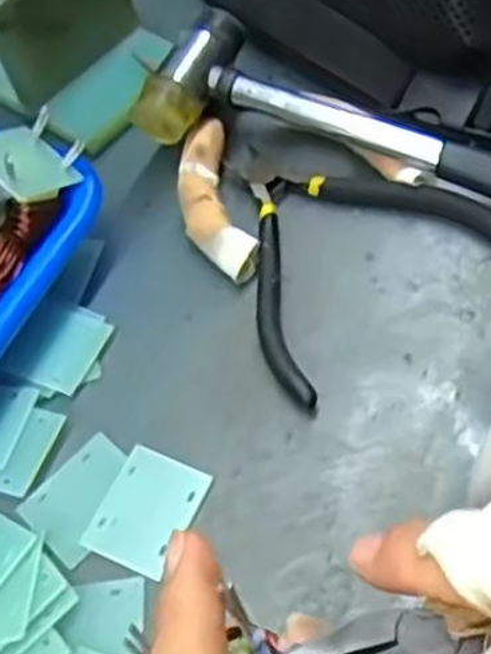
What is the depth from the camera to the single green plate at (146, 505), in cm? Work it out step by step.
Opposite edges: (174, 460), (117, 565)
Actual span parallel to the image plane: about 3.8 cm
Apparent span = sqrt((174 - 117)^2 + (565 - 460)^2) = 119 px
Focal length: about 900 px
Distance = focal length * actual span / apparent span = 900 * 3.8 / 119 = 28.7 cm
